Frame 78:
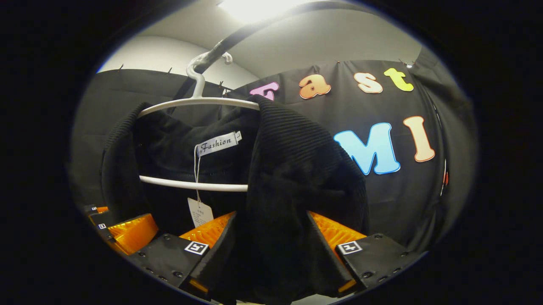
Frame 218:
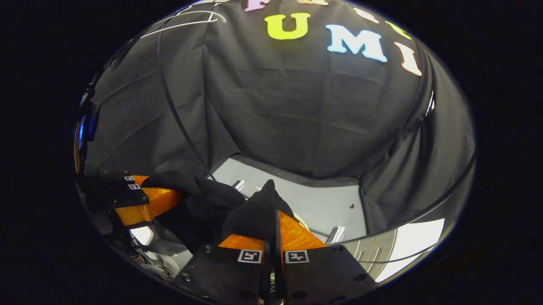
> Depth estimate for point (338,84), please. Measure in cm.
56.9 cm.
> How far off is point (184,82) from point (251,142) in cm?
71.7 cm.
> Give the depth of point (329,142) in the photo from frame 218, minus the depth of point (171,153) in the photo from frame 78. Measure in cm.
67.2 cm.
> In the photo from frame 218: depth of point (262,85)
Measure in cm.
71.2 cm.
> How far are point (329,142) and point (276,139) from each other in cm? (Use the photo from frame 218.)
35.7 cm.
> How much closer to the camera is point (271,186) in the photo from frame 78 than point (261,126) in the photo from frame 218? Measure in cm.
78.3 cm.
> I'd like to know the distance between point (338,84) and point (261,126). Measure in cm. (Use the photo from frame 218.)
58.1 cm.
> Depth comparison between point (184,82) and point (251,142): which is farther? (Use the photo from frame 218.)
Point (251,142).
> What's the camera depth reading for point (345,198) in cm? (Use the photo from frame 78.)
13.0 cm.
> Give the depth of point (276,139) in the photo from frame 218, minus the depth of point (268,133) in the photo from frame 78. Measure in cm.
80.7 cm.
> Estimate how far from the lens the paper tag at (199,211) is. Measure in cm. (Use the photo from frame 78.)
12.7 cm.
